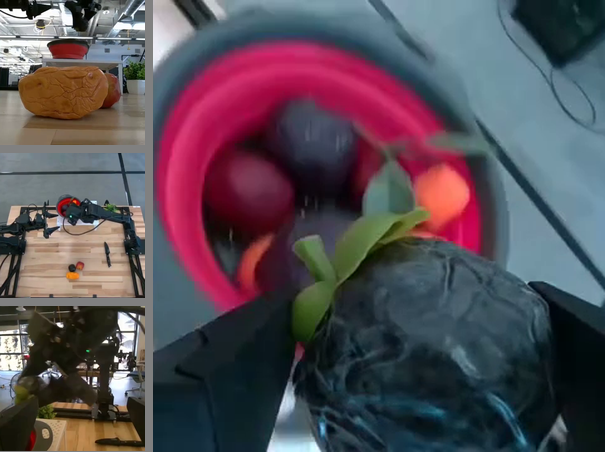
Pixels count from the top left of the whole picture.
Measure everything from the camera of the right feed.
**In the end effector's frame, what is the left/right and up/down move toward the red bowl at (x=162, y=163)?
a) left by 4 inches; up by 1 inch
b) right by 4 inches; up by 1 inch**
a) left by 4 inches; up by 1 inch

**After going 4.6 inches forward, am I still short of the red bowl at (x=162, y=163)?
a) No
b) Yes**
a) No

